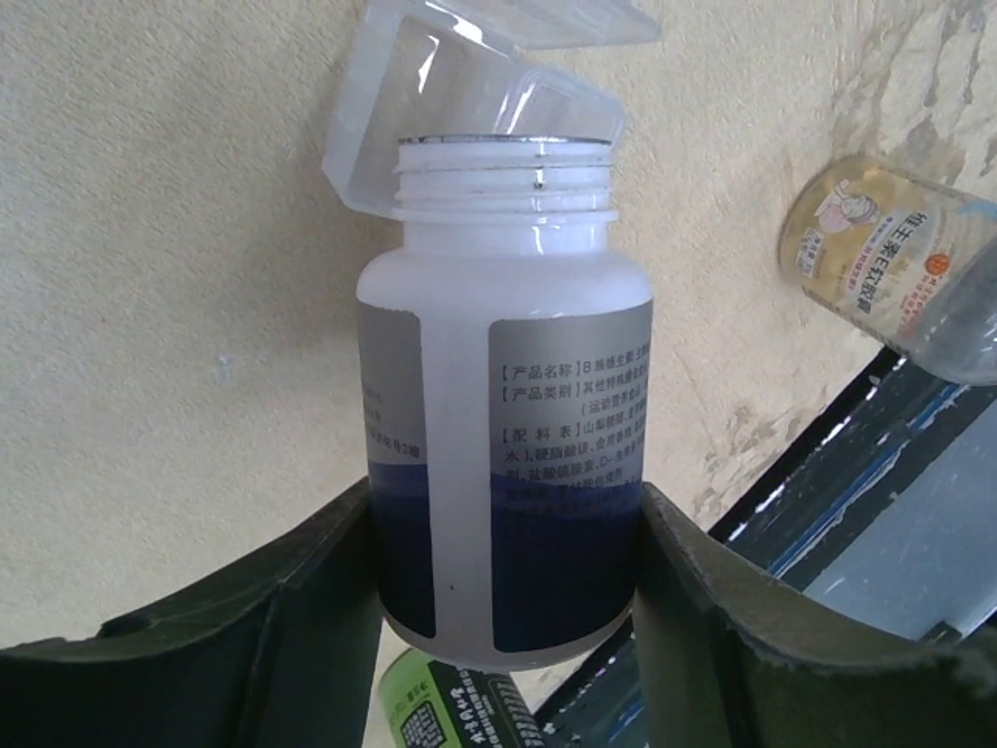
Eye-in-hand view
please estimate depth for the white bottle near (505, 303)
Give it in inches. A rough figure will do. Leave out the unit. 4
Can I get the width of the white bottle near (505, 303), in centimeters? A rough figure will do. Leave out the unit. 5
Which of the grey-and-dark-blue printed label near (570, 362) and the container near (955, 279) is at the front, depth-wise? grey-and-dark-blue printed label
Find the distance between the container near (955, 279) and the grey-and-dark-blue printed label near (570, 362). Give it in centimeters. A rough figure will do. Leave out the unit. 14
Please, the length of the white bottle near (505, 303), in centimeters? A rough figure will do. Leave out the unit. 8
